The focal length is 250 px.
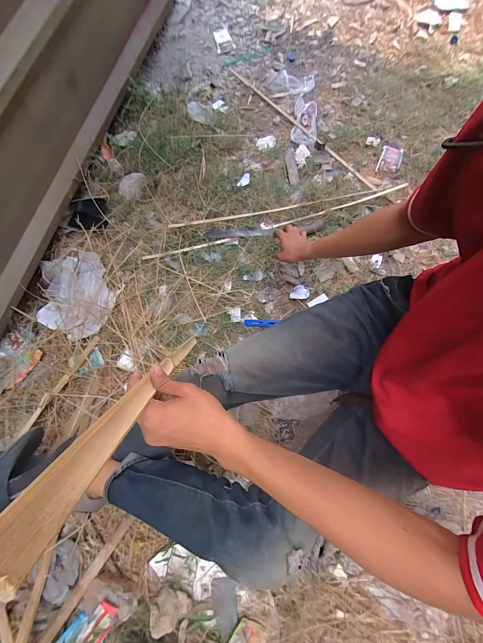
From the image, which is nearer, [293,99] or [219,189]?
[219,189]

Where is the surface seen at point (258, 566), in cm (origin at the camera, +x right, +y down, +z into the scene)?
(2.7, 38.4, 39.6)

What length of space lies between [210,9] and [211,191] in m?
0.893

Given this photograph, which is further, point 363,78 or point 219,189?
point 363,78

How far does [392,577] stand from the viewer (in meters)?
0.245

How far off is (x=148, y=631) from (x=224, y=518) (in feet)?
1.594

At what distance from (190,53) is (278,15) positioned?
17.34 inches

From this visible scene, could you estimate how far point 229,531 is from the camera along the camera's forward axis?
1.381 feet

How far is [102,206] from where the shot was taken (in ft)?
2.832

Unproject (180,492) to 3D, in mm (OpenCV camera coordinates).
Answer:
(-119, 336, 496)

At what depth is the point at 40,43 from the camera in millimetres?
606

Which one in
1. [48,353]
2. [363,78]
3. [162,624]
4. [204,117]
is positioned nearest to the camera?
[162,624]

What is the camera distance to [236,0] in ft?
3.585

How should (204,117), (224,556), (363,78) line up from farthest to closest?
1. (363,78)
2. (204,117)
3. (224,556)

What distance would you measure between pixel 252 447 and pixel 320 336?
27.1 centimetres

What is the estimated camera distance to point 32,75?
0.615 m

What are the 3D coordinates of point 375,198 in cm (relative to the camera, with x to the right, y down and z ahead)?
(45.3, -41.7, 85.4)

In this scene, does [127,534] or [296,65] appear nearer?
[127,534]

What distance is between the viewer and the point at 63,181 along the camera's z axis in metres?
0.831

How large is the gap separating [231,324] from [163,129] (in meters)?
0.753

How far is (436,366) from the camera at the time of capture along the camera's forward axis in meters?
0.318

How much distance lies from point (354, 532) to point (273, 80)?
4.688 feet

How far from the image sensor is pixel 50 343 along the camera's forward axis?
2.575 ft
